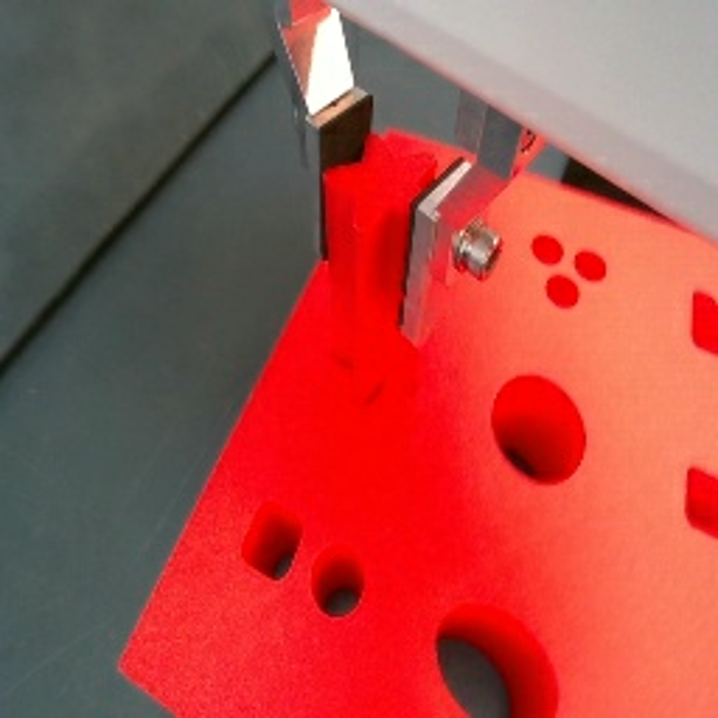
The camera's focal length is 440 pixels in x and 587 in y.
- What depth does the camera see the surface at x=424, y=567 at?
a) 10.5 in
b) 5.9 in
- b
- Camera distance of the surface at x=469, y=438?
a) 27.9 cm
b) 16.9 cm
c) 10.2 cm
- b
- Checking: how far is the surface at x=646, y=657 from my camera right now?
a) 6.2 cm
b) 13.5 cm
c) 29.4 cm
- b
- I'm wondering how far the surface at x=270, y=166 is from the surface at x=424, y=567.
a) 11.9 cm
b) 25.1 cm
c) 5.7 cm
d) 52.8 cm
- b
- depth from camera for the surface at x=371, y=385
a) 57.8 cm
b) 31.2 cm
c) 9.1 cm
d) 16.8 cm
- d
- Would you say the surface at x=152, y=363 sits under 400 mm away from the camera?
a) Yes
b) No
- a
